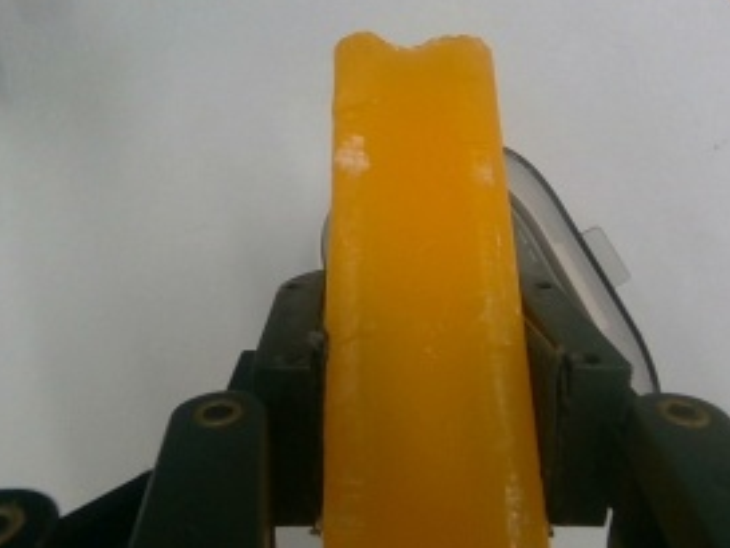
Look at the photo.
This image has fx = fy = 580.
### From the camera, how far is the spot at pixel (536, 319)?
approx. 8.7 centimeters

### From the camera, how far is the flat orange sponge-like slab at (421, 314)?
approx. 8.4 centimeters

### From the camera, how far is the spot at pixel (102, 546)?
approx. 6.4 centimeters

